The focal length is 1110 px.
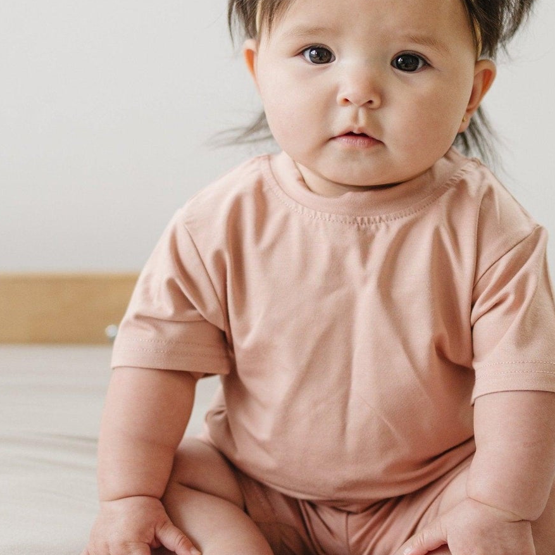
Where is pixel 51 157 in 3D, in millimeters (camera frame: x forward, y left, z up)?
(1671, 336, 180)

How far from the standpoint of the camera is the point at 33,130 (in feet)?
5.47

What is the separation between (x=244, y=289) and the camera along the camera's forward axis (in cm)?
86

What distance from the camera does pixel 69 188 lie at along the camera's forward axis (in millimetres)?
1679

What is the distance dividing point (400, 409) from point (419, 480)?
0.21ft

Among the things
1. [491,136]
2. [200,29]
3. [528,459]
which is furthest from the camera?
[200,29]

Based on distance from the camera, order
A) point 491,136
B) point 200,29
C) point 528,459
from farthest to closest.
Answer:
point 200,29 → point 491,136 → point 528,459

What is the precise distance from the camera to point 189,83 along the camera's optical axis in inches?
64.8

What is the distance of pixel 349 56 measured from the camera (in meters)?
0.77

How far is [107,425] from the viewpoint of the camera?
0.84 m

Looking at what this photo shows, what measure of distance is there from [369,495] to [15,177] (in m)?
1.00

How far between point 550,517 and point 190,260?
0.33 meters

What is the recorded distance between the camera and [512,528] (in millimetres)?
750

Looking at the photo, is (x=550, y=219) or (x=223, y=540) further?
(x=550, y=219)

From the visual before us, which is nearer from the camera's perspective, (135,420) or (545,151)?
(135,420)

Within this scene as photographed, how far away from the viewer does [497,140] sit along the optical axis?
110 cm

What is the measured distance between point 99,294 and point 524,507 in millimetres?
884

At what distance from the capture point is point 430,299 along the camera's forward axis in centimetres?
81

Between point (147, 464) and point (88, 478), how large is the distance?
0.19 metres

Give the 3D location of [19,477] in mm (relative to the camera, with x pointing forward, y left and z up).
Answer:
(979, 223, -173)

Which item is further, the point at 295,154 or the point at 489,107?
the point at 489,107

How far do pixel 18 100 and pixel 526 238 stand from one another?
103cm

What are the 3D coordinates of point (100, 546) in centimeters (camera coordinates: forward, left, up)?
(79, 12, -19)
